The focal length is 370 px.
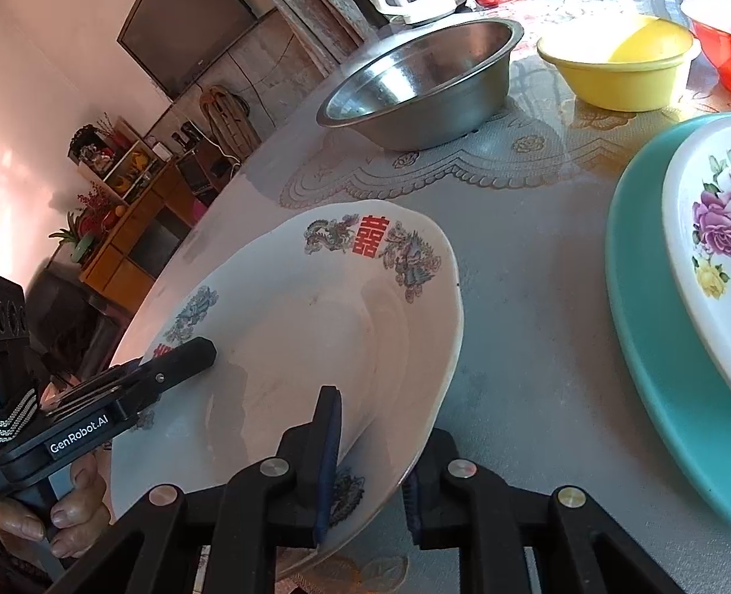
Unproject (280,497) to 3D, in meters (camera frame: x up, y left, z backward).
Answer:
(-0.045, 0.019, -0.072)

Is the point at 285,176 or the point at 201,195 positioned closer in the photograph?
the point at 285,176

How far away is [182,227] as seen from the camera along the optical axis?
109.65 inches

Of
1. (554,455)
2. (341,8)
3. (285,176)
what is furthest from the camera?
(341,8)

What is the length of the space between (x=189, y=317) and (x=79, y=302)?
284.5cm

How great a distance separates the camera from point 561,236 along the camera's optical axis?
145 mm

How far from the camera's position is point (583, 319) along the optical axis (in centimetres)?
11.9

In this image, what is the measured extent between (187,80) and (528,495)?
88.76 inches

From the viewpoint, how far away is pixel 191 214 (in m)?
2.535

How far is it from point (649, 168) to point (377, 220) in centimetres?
13.1

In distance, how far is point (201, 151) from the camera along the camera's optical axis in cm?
201.4

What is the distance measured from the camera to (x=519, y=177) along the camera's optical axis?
0.181m

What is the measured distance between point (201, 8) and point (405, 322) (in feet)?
5.987

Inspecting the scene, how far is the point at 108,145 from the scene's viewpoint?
2306mm

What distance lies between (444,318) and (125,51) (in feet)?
8.586

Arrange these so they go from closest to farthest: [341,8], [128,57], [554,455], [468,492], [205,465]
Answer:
[468,492] < [554,455] < [205,465] < [341,8] < [128,57]

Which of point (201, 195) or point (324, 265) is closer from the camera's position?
point (324, 265)

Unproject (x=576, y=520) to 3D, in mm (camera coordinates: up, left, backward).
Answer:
(-45, -43, -55)

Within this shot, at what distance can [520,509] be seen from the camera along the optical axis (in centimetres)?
6.5

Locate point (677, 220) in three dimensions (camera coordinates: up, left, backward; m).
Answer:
(0.025, -0.100, -0.084)

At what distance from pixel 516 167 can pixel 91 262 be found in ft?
9.183

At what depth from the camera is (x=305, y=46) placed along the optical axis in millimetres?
1154

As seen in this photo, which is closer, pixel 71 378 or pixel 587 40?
pixel 587 40
